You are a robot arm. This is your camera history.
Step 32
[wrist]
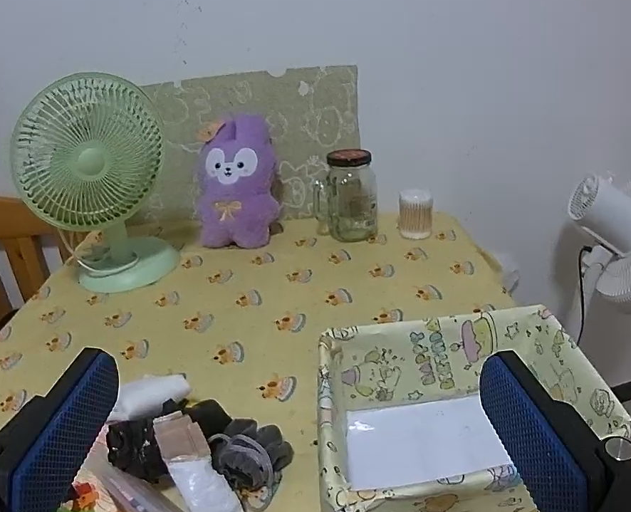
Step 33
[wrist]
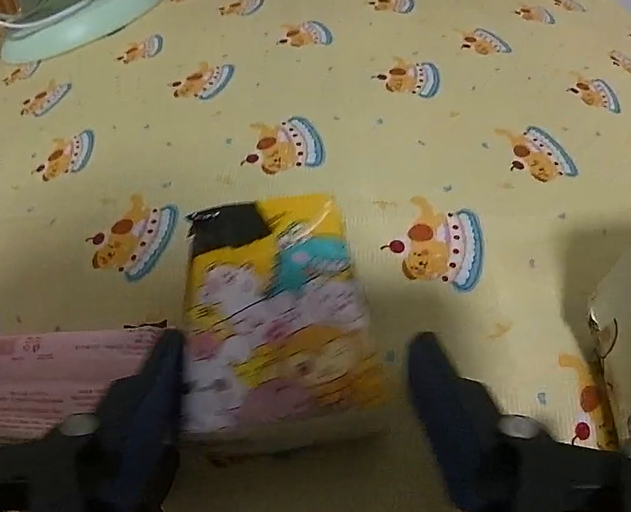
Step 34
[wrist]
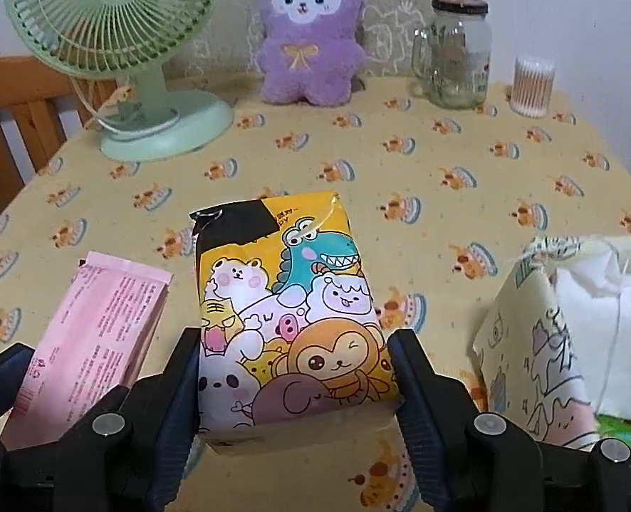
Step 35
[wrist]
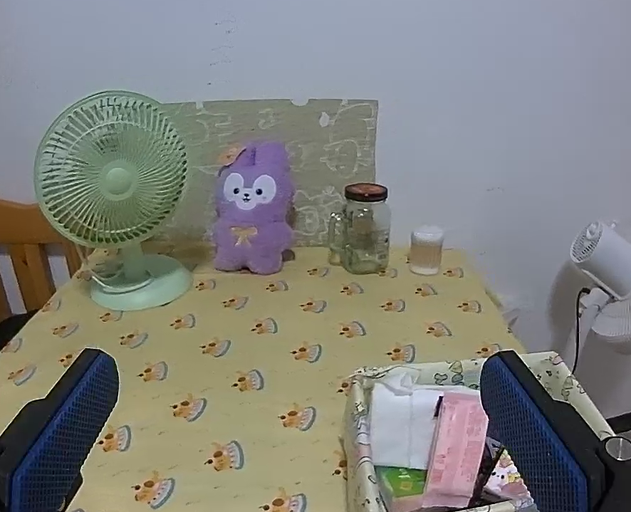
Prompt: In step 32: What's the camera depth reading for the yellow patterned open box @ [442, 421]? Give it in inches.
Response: 13.8 inches.

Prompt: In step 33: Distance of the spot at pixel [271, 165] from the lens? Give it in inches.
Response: 7.3 inches.

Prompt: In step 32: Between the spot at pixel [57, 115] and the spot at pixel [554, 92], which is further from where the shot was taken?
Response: The spot at pixel [554, 92].

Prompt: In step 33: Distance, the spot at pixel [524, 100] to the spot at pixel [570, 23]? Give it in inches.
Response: 6.3 inches.

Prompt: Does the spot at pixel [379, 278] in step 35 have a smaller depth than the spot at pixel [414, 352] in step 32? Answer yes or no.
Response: No.

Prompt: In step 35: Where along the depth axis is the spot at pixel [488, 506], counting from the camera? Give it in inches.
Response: 8.7 inches.

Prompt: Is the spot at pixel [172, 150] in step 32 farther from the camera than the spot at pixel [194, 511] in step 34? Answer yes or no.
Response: Yes.

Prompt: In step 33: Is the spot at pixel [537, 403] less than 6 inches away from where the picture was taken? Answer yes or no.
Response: Yes.

